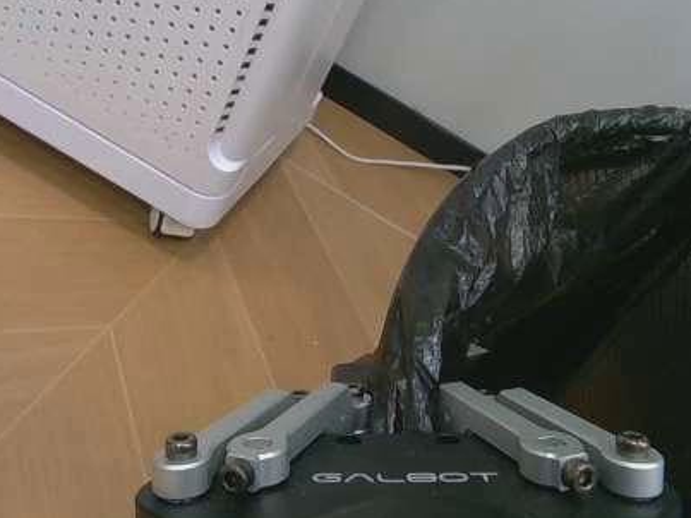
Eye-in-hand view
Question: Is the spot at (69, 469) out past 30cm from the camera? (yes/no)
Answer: Yes.

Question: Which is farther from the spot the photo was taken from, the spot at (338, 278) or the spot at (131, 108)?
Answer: The spot at (338, 278).

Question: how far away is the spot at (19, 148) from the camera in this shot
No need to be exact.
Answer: 72cm.

